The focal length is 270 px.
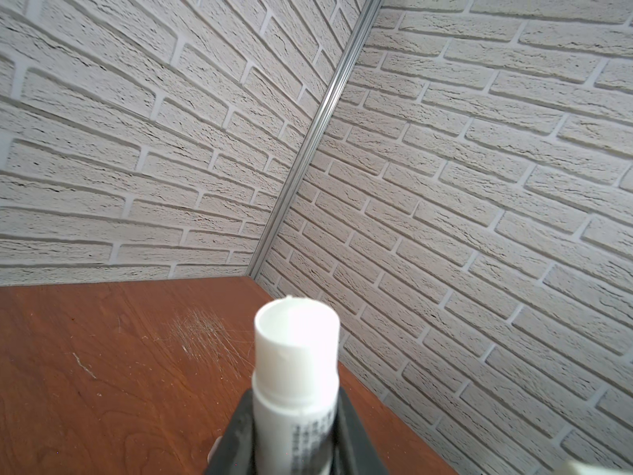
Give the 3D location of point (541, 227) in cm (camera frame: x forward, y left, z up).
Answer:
(55.2, -42.8, 1.7)

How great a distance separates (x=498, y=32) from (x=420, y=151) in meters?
0.254

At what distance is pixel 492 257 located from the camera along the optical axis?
586 mm

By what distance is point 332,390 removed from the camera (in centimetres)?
7.2

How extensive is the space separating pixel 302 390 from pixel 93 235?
0.576 meters

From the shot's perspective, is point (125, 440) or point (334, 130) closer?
point (125, 440)

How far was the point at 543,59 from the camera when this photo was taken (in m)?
0.568

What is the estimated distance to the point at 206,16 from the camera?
460 millimetres

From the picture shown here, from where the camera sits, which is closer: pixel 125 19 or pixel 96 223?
pixel 125 19

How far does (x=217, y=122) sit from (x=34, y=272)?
41.7 centimetres

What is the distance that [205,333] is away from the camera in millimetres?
507

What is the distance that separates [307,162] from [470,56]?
43.8 cm

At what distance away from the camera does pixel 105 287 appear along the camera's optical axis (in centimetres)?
47.3

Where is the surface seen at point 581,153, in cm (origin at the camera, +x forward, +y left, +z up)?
(53.3, -47.7, 14.2)

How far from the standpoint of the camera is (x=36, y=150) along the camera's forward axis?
36.2 centimetres

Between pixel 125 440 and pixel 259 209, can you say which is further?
pixel 259 209

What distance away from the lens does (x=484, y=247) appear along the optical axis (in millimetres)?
592

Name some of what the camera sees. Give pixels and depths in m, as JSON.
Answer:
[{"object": "white cylindrical glue stick", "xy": [294, 357], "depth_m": 0.064}]
